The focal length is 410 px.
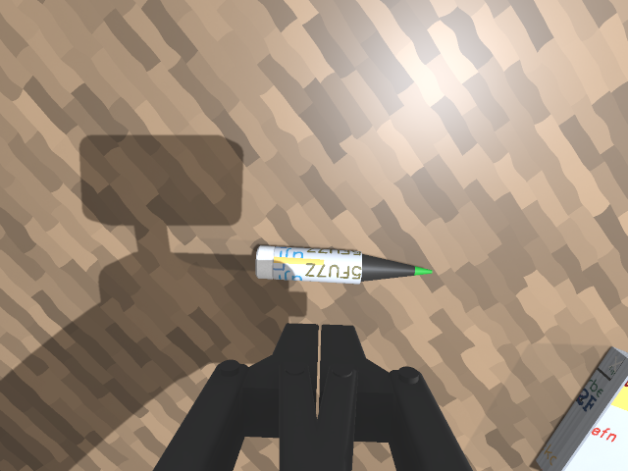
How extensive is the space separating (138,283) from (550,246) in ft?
0.80

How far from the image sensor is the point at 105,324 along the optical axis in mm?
253

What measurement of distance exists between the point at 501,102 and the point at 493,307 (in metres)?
0.12

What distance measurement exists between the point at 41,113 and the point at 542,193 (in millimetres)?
277

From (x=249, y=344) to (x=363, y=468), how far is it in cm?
11.9

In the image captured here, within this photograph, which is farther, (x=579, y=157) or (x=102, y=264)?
(x=102, y=264)

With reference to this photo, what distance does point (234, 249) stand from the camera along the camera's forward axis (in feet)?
0.78

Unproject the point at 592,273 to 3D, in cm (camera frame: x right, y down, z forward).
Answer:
(16.2, 2.2, 23.9)

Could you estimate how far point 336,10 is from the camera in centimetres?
20.5

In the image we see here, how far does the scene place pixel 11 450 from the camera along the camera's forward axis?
0.28 meters

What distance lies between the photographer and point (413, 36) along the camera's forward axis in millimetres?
208

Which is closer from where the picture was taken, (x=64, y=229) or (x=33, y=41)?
(x=33, y=41)

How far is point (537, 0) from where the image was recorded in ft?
0.66

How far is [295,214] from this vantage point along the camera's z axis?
0.23 m

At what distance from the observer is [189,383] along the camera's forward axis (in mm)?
263

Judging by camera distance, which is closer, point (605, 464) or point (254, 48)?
point (254, 48)

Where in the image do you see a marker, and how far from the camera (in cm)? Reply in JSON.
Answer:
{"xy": [328, 265], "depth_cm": 22.1}

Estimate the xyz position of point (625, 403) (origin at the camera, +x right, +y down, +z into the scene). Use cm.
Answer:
(18.0, 9.7, 23.7)
